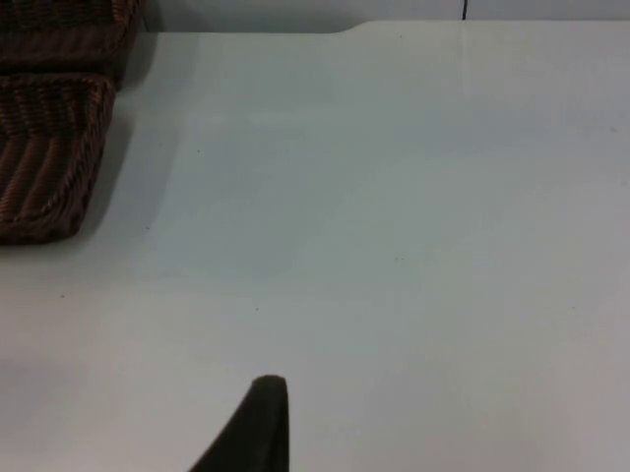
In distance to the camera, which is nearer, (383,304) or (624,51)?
(383,304)

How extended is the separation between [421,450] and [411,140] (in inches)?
12.20

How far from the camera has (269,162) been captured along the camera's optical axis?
577 mm

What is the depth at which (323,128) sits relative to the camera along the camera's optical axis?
1.986 ft

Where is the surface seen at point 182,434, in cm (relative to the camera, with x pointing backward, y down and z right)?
(-40.6, 12.2, -8.8)

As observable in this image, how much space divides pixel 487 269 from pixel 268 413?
1.340ft

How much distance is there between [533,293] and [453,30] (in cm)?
37.8

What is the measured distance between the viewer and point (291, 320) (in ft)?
1.505

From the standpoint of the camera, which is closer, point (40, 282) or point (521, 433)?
point (521, 433)

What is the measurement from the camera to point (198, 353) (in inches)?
17.54

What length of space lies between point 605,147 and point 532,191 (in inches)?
3.75

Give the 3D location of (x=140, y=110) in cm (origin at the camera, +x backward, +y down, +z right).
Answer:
(-64.2, -15.2, -18.4)

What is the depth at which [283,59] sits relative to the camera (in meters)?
0.688

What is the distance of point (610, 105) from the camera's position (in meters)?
0.600

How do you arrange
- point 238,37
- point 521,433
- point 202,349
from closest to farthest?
point 521,433
point 202,349
point 238,37

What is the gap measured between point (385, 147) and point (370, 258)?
13.9cm

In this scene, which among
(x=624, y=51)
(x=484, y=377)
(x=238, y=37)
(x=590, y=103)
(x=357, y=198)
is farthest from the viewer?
(x=238, y=37)

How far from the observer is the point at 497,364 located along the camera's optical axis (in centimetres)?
42.5

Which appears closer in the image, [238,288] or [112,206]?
[238,288]

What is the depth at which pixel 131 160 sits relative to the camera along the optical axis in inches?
23.23

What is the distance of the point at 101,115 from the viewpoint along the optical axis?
1.762 ft

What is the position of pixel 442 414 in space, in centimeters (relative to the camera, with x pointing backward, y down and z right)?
(-40.3, 10.8, 8.6)

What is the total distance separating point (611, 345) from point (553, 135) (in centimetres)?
23.3
